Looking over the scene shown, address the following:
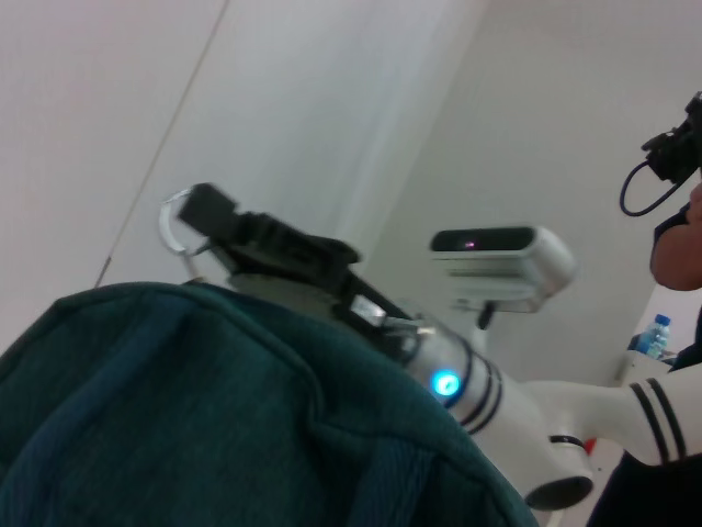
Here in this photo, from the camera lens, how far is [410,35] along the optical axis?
47.53 inches

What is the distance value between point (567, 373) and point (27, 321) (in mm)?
1353

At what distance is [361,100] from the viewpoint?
111.8 centimetres

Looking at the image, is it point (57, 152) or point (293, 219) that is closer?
point (57, 152)

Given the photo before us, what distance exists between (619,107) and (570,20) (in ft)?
0.802

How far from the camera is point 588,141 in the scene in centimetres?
165.2

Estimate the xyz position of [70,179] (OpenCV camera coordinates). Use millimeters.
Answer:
(-228, -73, 563)

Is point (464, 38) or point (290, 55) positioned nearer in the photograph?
point (290, 55)

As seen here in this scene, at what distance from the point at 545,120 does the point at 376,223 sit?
1.629ft

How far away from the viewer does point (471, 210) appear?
1662 millimetres

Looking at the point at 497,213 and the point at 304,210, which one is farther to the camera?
the point at 497,213

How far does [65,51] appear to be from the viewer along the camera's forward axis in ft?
1.638

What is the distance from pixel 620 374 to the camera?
5.344 ft

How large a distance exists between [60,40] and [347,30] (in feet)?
1.715

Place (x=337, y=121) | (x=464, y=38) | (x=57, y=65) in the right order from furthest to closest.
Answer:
(x=464, y=38), (x=337, y=121), (x=57, y=65)

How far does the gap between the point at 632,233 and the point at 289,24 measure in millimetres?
1177

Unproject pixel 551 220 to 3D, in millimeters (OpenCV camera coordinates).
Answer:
(510, -116, 1655)

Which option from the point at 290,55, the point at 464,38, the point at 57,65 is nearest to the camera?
the point at 57,65

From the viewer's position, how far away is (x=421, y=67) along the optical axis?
1360 mm

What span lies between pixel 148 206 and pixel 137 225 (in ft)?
0.072

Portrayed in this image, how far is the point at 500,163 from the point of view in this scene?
1663 mm

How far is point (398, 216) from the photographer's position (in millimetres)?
1681

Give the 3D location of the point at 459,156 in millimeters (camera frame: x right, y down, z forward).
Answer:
(287, -277, 1673)
